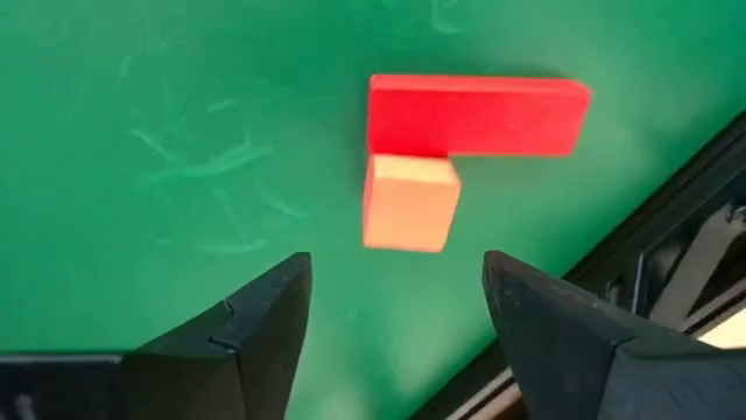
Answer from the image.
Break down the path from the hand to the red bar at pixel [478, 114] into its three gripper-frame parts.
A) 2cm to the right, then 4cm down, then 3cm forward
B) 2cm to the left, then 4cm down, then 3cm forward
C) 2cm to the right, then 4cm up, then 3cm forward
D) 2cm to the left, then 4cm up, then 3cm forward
C)
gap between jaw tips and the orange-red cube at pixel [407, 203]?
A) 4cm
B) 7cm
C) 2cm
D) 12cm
C)
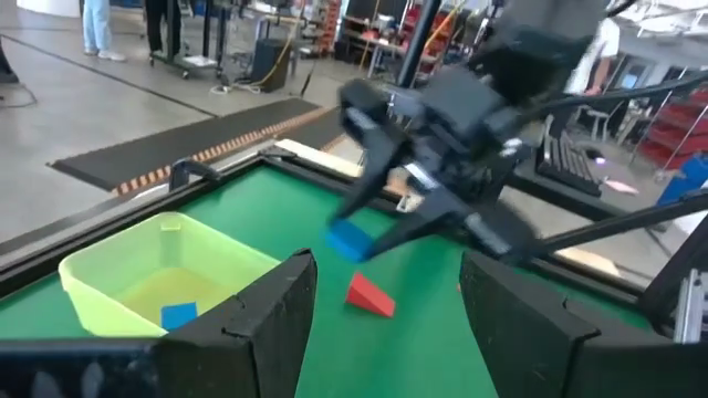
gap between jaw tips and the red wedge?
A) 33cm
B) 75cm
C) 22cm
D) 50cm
A)
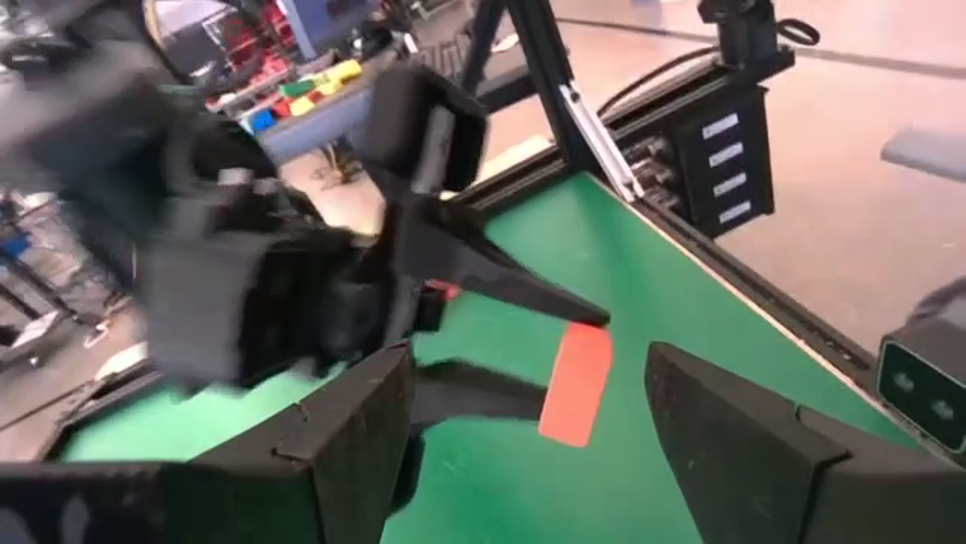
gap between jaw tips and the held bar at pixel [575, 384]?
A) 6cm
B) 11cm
A)
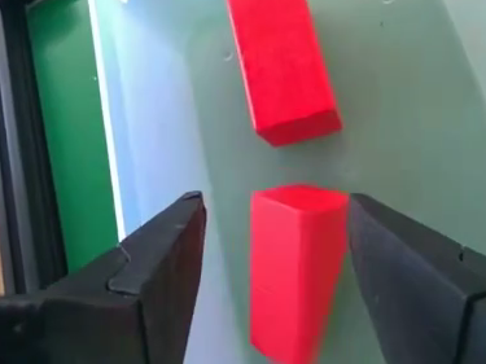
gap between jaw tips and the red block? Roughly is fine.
4cm.
